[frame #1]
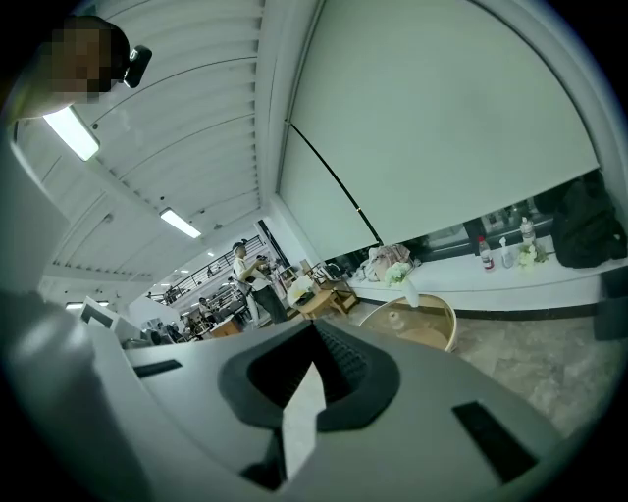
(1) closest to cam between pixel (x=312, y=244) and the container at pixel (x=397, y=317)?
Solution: The container at pixel (x=397, y=317).
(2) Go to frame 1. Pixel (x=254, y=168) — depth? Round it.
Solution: 2.5 m.
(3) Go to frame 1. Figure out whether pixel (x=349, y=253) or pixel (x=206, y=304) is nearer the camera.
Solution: Pixel (x=349, y=253).
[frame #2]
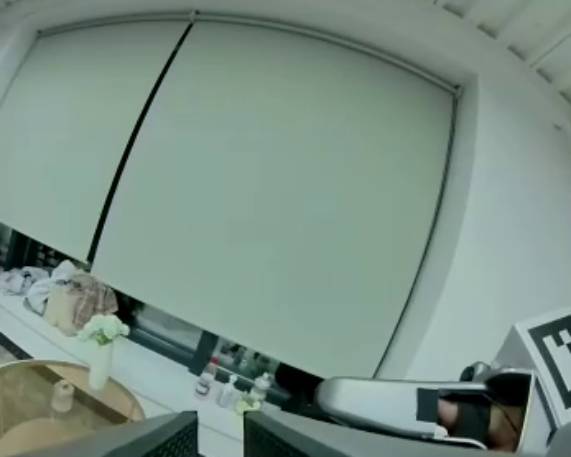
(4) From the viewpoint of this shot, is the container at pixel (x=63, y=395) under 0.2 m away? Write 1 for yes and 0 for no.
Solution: 0
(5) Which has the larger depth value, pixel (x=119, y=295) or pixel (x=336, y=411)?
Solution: Pixel (x=119, y=295).
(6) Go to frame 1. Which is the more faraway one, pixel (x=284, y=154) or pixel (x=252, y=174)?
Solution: Pixel (x=252, y=174).
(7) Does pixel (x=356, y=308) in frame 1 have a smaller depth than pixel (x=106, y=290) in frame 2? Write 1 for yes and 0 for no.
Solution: 0
